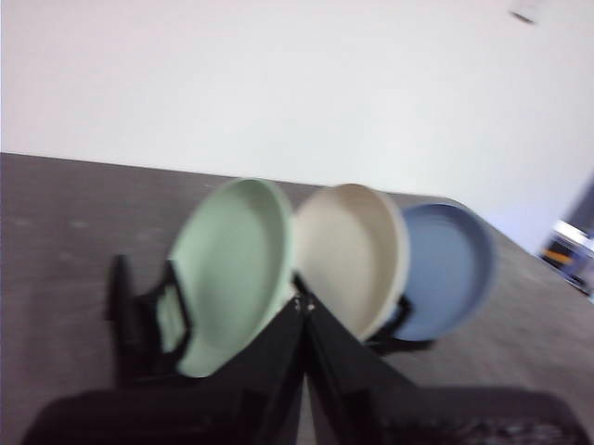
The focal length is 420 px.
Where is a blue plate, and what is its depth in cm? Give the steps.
Pixel: (452, 249)
Opposite edges: (441, 334), (452, 205)
Size in the image = √((452 − 441)² + (334 − 205)²) = 129 px
Real size ≈ 17.9 cm
Distance = focal length × real size / size in the image = 420 × 17.9 / 129 = 58.3 cm
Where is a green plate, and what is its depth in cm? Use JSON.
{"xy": [229, 254], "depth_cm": 45.4}
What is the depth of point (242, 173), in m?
0.882
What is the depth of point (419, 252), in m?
0.600
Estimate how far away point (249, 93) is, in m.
0.784
